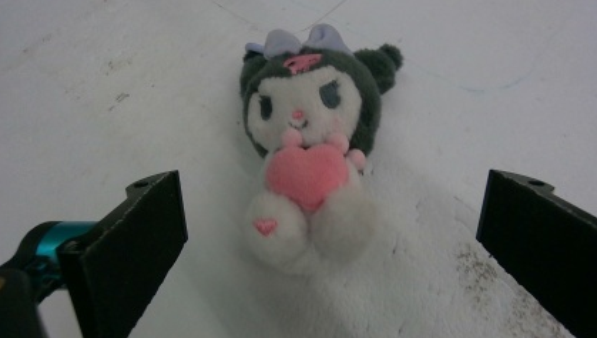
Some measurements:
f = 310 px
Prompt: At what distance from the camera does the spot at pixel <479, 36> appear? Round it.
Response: Roughly 20 centimeters

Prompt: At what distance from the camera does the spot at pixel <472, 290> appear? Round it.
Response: Roughly 14 centimeters

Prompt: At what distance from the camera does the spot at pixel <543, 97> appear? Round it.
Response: Roughly 18 centimeters

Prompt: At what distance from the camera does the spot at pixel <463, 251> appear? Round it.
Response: Roughly 14 centimeters

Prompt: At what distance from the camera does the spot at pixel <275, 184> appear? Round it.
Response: Roughly 11 centimeters

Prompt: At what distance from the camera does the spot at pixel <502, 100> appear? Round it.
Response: Roughly 18 centimeters

